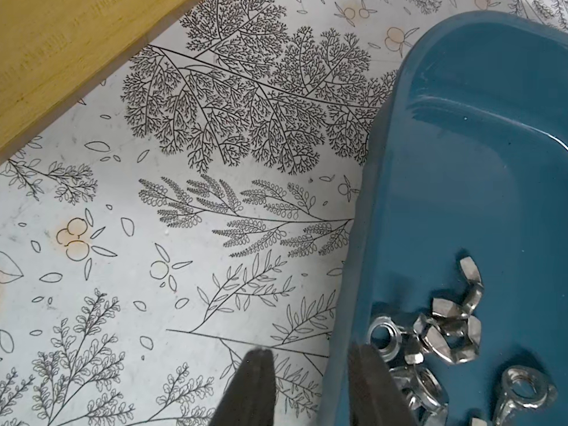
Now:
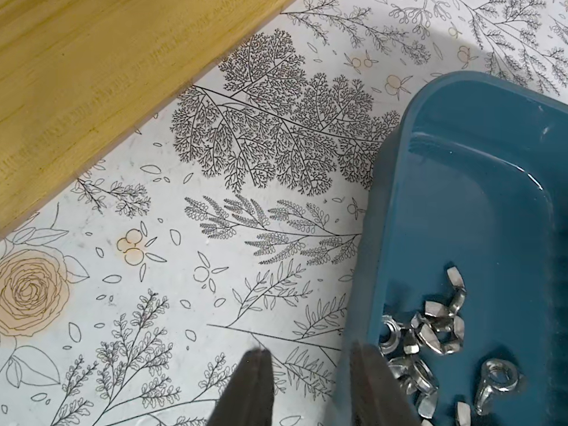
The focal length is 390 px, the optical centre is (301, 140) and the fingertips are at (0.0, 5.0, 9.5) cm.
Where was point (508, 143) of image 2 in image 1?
[536, 106]
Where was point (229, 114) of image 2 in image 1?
[193, 78]
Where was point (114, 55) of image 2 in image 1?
[47, 9]
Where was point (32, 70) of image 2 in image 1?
out of view
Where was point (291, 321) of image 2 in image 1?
[269, 324]
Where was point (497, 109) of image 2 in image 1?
[522, 62]
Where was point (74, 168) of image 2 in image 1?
out of view
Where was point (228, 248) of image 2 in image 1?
[192, 238]
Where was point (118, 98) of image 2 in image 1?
[52, 61]
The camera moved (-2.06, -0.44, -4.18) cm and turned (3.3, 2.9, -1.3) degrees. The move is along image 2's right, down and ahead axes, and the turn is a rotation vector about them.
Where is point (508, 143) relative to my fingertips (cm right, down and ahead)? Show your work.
Same point in image 1: (536, 106)
Lens distortion: small
With the camera's turn undone = (536, 106) rotated by (-3.3, -2.9, 1.3) degrees = (510, 134)
Shift in y = 134 - 143 = -9 px, too small to triangulate
Depth by eye: about 26.7 cm
Right of the camera = (x - centre x) * depth / focal length = (508 - 301) * 26.7 / 390 = 14.2 cm
Down from the camera = (y - centre y) * depth / focal length = (143 - 140) * 26.7 / 390 = 0.2 cm
Offset = (right, down, depth) - fingertips = (14.2, 0.2, 26.7) - (0.0, 5.0, 9.5) = (14.2, -4.8, 17.2) cm
Between the fingers? no
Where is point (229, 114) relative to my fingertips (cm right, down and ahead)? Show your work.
Same point in image 1: (193, 78)
Lens distortion: small
With the camera's turn undone = (193, 78) rotated by (-3.3, -2.9, 1.3) degrees = (174, 97)
Shift in x = 174 - 229 = -55 px
Pixels from centre = 174 - 301 = -127 px
Depth = (focal length * move right - pixels from centre * move ahead) / shift = (390 * (-2.06) - (-127) * (-4.18)) / (-55) = (-803.4 - 530.86) / (-55) = -1334.26 / (-55) = 24.3 cm
Right of the camera = (x - centre x) * depth / focal length = (229 - 301) * 24.3 / 390 = -4.5 cm
Down from the camera = (y - centre y) * depth / focal length = (114 - 140) * 24.3 / 390 = -1.6 cm
Offset = (right, down, depth) - fingertips = (-4.5, -1.6, 24.3) - (0.0, 5.0, 9.5) = (-4.5, -6.6, 14.8) cm
Between the fingers? no
